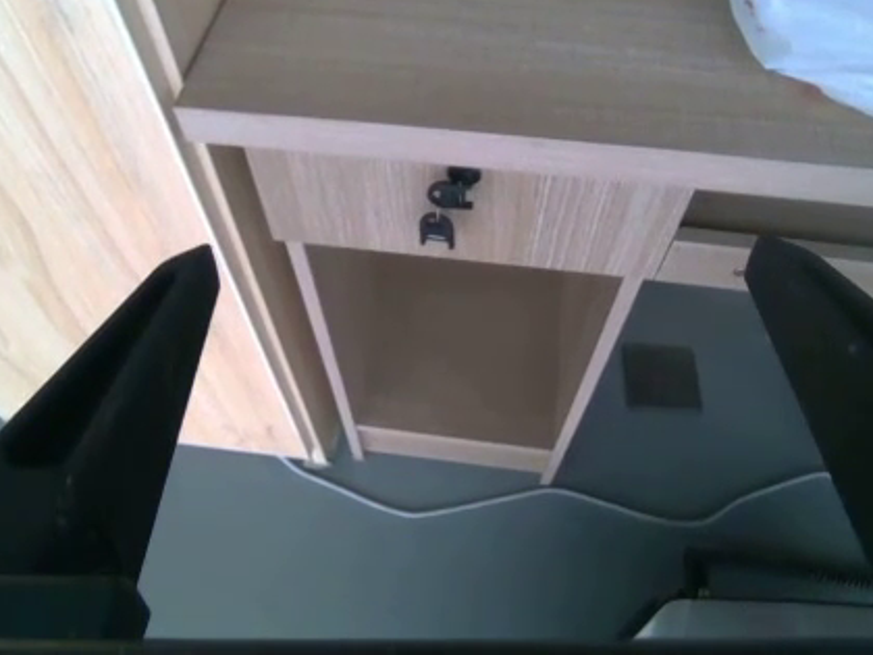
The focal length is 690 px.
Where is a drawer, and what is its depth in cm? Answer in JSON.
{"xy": [547, 221], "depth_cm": 47.7}
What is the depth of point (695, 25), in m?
0.448
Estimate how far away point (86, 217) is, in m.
0.533
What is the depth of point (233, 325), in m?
0.654
